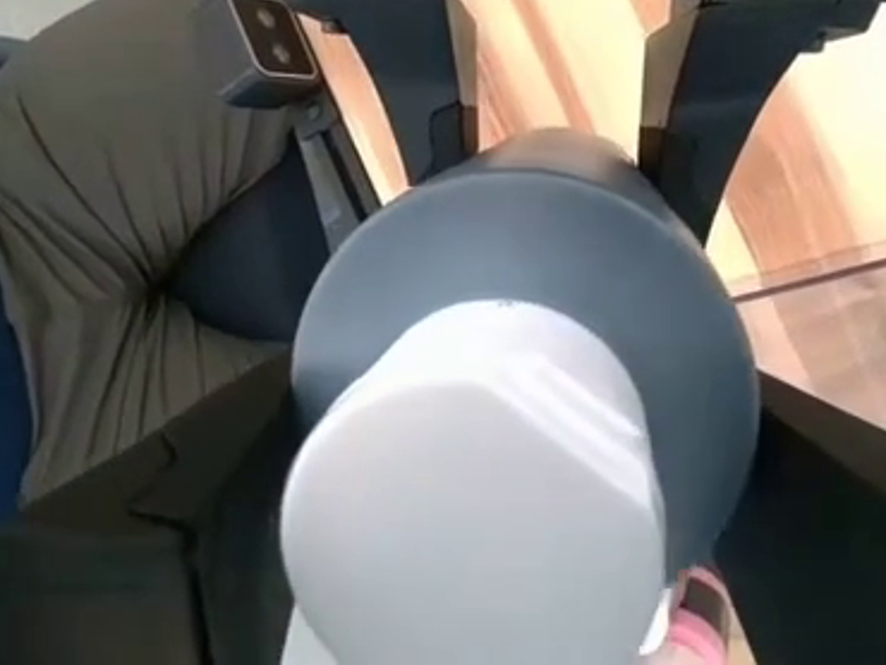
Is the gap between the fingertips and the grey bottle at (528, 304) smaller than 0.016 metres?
nope
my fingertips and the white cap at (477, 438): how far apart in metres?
0.048 metres
